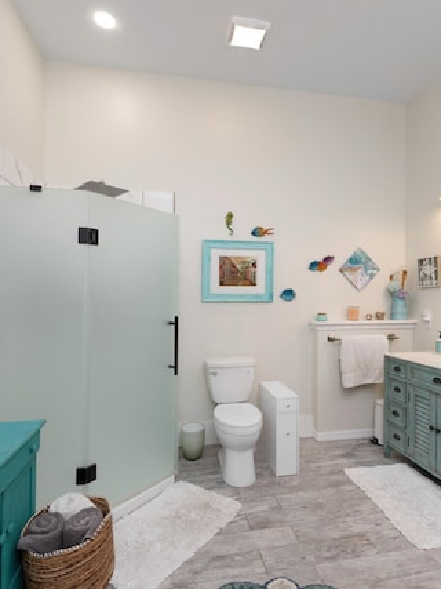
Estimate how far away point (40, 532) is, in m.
1.401
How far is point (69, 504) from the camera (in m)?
1.562
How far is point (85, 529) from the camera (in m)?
1.475
